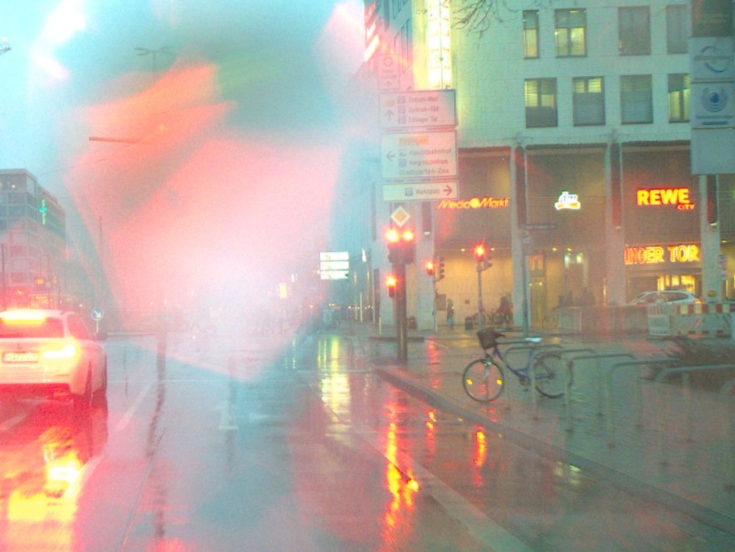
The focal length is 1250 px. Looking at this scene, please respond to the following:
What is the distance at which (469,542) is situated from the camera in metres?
33.1

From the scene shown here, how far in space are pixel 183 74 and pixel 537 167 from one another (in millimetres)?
9483

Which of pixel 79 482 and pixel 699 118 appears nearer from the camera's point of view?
pixel 79 482

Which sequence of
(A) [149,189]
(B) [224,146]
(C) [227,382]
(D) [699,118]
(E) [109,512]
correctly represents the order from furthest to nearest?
(C) [227,382]
(A) [149,189]
(B) [224,146]
(D) [699,118]
(E) [109,512]

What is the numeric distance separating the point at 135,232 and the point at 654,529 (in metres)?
54.0

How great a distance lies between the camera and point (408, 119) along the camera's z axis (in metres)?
33.3

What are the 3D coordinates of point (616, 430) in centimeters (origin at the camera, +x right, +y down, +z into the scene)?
(265, 157, 1362)

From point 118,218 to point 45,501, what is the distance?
146ft

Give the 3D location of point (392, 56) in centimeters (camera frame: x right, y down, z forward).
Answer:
(63, -549, 3329)

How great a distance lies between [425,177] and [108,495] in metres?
17.1

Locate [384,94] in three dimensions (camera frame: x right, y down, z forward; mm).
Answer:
(436, -4528, 33278)

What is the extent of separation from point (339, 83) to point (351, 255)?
46.3 meters

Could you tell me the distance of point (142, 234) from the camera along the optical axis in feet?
201

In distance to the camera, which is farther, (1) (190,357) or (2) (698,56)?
(1) (190,357)

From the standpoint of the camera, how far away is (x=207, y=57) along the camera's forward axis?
32727mm

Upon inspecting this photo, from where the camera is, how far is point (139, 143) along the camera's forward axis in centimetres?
3255

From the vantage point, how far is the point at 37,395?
700 inches

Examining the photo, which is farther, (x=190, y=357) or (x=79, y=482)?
(x=190, y=357)

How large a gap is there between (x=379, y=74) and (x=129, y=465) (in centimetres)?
1752

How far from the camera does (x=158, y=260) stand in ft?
202

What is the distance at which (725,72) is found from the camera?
30.3 metres

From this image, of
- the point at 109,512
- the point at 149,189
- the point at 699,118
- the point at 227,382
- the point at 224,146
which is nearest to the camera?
the point at 109,512

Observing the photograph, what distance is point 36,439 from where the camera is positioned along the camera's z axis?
17839mm
